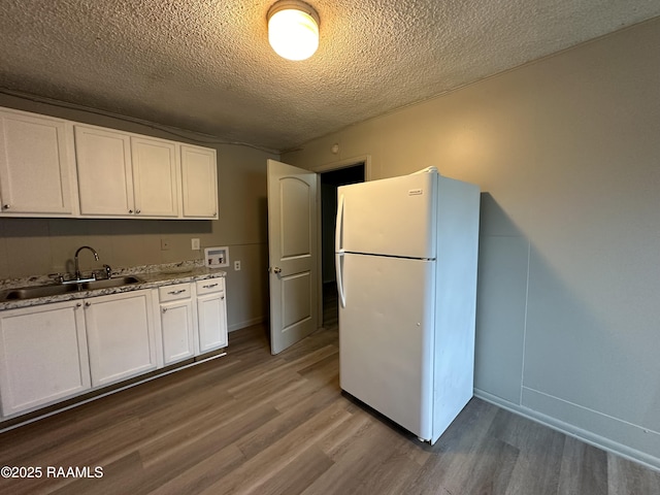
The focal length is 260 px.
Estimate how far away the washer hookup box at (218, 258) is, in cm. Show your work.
Endpoints: (204, 257), (229, 257)
Actual size ≈ 30.5 cm
Size in pixels = 229 − 204 = 25 px
Depth = focal length × actual size / size in pixels = 260 × 30.5 / 25 = 317.2 cm
